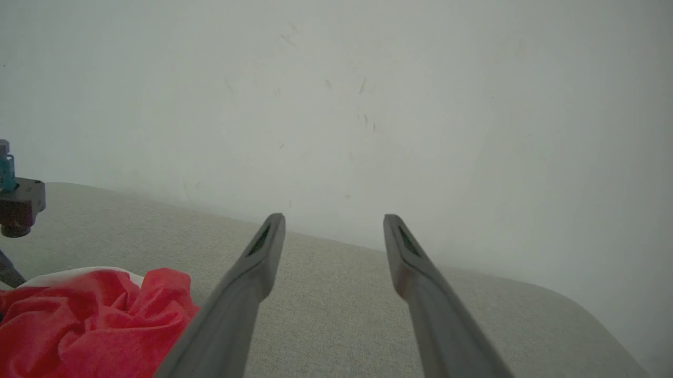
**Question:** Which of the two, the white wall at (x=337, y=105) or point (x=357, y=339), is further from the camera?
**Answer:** white wall at (x=337, y=105)

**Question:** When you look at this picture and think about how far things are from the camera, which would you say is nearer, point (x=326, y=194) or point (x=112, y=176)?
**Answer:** point (x=326, y=194)

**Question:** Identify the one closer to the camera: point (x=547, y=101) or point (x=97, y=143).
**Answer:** point (x=547, y=101)

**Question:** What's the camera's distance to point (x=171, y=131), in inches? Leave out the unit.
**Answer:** 22.8

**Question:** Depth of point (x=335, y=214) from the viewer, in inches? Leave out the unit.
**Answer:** 22.1

